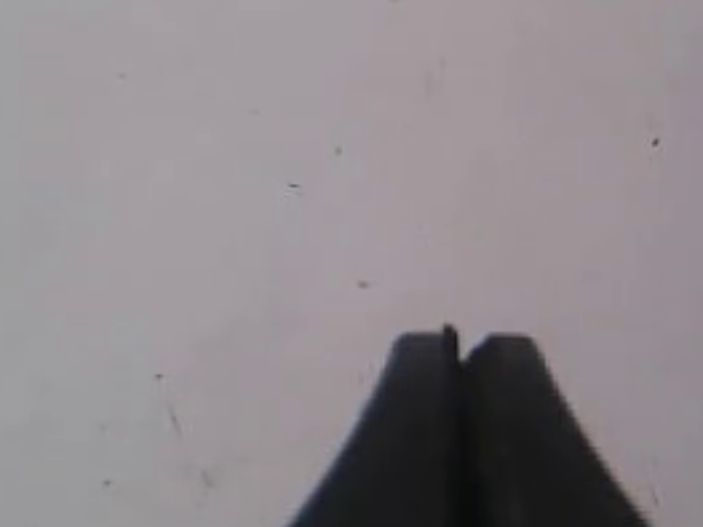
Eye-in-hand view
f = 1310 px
Query: At what distance from the camera does the spot at pixel (255,140) appear? Answer in centimetres.
Result: Maybe 32.9 centimeters.
Query: Which is further off, the spot at pixel (610,333) or the spot at pixel (511,102)?
Result: I'd go with the spot at pixel (511,102).
Query: Which lies at the greater depth: the spot at pixel (244,228) or the spot at pixel (597,506)?
Result: The spot at pixel (244,228) is farther.
Query: Which of the spot at pixel (420,22) and the spot at pixel (437,263) is at the front, depth-wise?
Result: The spot at pixel (437,263) is nearer.
Query: What's the straight distance from the spot at pixel (255,140) over to the spot at pixel (597,506)? Answer in centimetres.
Result: Around 24.9 centimeters.
Query: Please compute the straight-line distance between the spot at pixel (511,102) and the spot at pixel (437,263). Answer in centimetres.
Result: Around 5.6 centimeters, point to point.
Query: Estimate the real-world distance between the spot at pixel (244,228) and the spot at pixel (610,333). Answer in centimetres.
Result: ~8.8 centimeters
